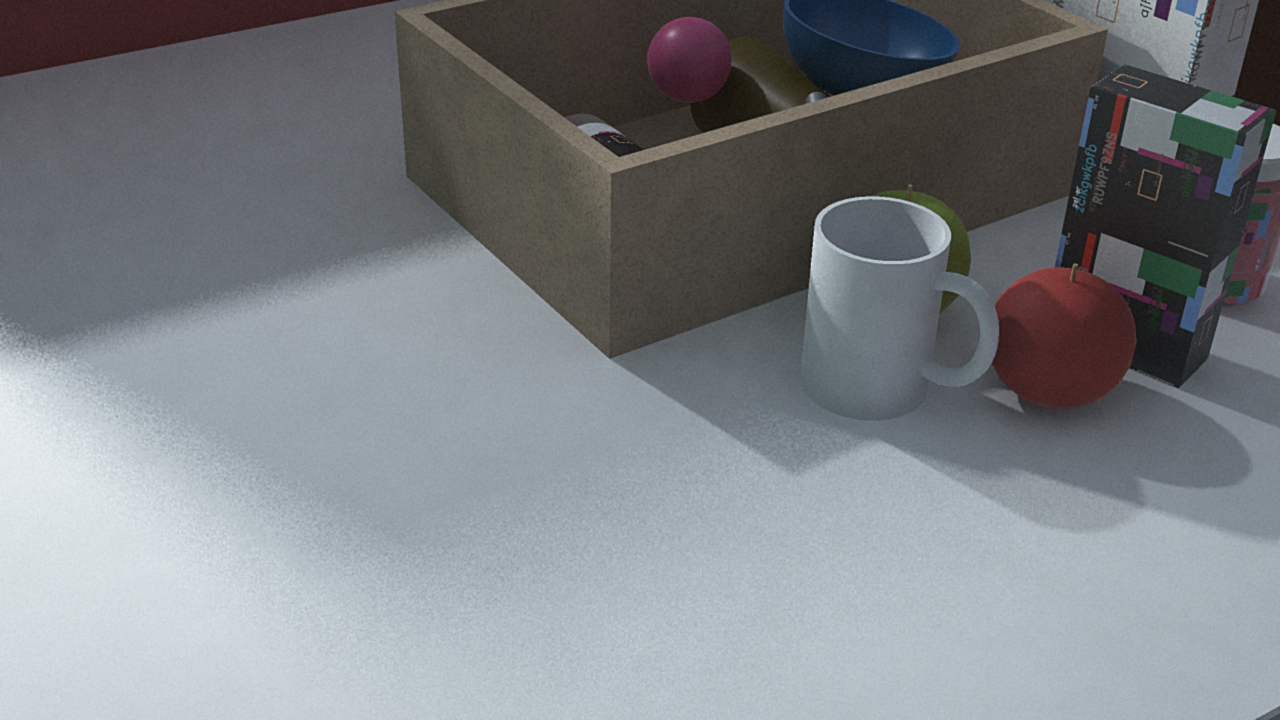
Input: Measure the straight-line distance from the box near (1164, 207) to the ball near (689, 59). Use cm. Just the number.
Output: 32.9
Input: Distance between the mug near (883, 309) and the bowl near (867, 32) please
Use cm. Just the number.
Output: 36.1
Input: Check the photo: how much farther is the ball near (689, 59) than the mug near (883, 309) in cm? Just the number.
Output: 20.8
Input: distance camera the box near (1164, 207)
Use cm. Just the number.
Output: 83.9
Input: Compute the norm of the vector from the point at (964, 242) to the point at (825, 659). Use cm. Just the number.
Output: 30.2
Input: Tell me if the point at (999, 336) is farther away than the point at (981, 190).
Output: no
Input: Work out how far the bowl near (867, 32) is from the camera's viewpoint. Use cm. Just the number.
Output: 110.5
